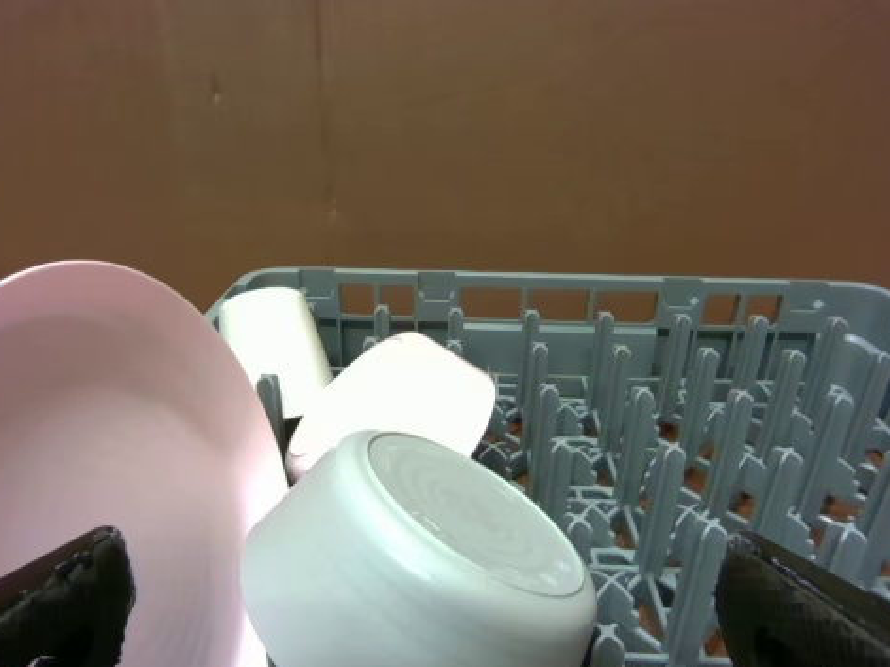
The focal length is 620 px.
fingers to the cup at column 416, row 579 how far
0.069 m
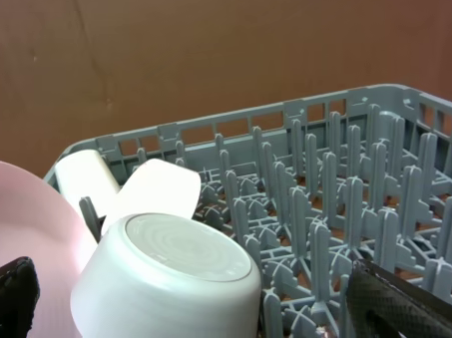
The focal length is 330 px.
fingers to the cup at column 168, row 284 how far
0.071 m
